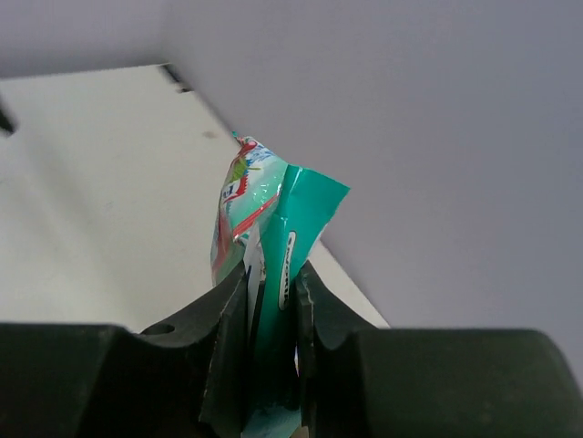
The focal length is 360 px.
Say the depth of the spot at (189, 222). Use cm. Approximately 72.7 centimetres.
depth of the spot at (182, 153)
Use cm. Approximately 82.3 centimetres.
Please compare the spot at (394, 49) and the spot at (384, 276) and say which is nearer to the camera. The spot at (394, 49).
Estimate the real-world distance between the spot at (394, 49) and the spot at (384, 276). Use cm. Approximately 43.6 centimetres.
